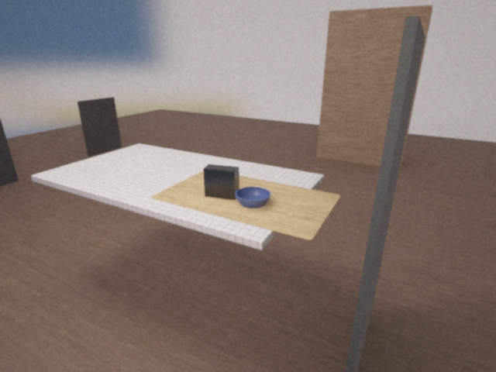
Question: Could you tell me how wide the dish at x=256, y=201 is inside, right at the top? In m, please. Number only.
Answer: 0.110

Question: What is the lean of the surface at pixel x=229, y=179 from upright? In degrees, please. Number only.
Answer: 0

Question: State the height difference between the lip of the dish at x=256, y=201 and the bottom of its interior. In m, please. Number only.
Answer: 0.027

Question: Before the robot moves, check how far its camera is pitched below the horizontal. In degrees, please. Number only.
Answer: 22

